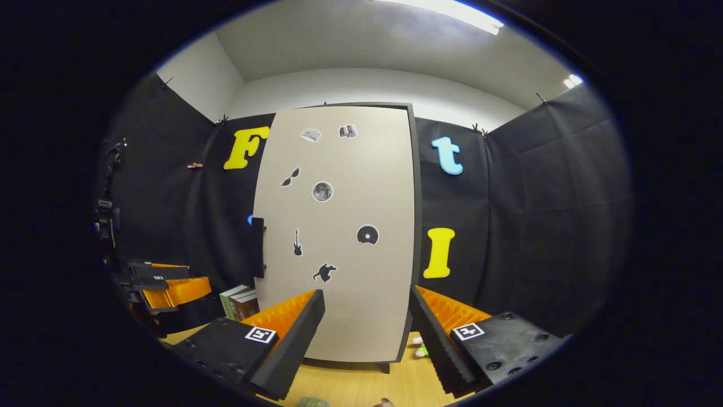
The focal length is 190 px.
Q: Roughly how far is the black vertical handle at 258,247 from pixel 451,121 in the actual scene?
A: 52.5 in
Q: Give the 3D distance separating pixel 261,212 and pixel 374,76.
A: 54.8 in
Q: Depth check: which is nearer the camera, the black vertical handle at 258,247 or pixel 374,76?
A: the black vertical handle at 258,247
